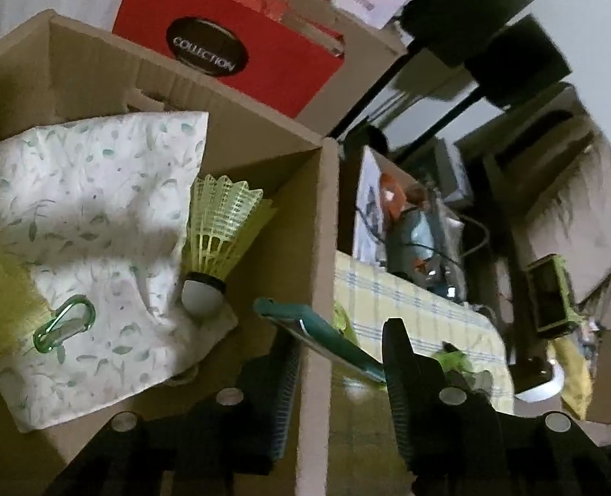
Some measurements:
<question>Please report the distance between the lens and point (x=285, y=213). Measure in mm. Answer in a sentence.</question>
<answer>Point (x=285, y=213) has a depth from the camera of 229 mm.</answer>
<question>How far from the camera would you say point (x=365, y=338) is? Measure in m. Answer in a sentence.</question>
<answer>The estimated depth of point (x=365, y=338) from the camera is 0.300 m.</answer>
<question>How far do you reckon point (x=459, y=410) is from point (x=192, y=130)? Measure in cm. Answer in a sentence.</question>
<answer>Point (x=192, y=130) lies at a distance from point (x=459, y=410) of about 20.4 cm.</answer>
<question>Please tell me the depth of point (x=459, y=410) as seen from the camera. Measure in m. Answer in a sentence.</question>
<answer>Measured from the camera, point (x=459, y=410) is 0.066 m away.</answer>
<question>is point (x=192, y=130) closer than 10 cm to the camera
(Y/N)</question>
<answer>N</answer>
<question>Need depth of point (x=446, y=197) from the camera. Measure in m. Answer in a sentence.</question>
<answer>Along the camera's viewing axis, point (x=446, y=197) is 0.871 m out.</answer>
